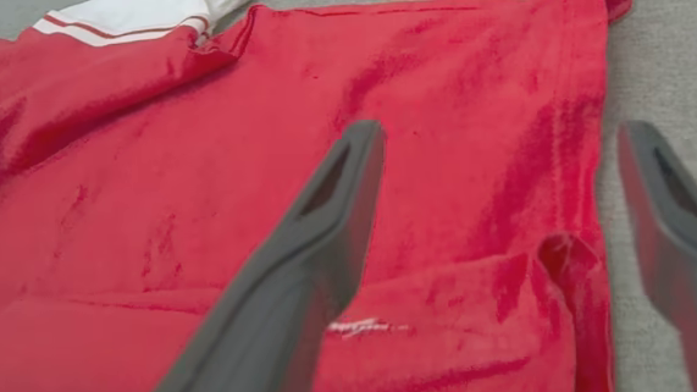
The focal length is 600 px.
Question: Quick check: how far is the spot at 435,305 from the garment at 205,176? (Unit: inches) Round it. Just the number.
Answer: 5

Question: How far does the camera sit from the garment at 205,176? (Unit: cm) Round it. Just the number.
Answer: 27

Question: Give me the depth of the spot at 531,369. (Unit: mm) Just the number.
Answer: 162

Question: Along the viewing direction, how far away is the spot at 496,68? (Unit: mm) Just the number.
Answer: 222

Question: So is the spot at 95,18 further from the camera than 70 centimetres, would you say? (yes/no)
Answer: No.

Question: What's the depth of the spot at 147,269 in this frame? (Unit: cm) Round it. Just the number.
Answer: 25

